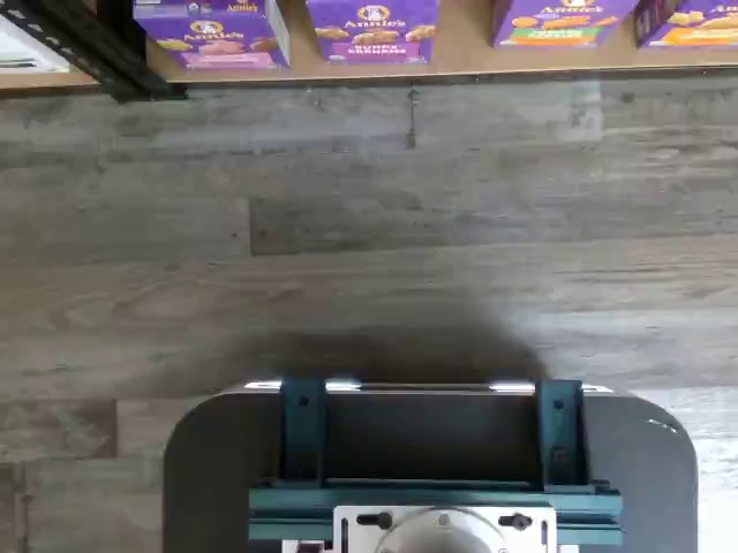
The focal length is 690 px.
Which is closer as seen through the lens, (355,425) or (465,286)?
(355,425)

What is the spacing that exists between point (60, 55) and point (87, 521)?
2.060ft

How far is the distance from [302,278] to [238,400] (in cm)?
35.4

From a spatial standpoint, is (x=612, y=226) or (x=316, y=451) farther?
(x=612, y=226)

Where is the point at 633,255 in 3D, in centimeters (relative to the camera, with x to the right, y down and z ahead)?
(35.7, -4.8, 97.9)

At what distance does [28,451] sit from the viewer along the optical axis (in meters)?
1.00

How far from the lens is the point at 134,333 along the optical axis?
99.7 cm

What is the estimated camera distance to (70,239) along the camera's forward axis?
100.2cm

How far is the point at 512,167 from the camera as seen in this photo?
985mm

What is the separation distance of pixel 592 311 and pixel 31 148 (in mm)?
832

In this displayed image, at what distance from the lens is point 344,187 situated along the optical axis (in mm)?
991

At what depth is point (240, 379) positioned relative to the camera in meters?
0.99

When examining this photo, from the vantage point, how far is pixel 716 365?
97.3cm

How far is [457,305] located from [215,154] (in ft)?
1.34

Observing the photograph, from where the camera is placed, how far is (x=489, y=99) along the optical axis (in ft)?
3.24

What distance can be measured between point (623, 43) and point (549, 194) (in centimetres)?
21.5

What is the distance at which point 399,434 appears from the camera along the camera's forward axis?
0.66 metres

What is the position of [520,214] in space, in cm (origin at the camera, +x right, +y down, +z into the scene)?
(20.0, -10.5, 98.3)

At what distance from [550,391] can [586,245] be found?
15.89 inches

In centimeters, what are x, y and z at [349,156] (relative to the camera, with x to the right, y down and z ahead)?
(-4.1, -19.0, 99.1)

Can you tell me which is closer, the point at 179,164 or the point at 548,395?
the point at 548,395
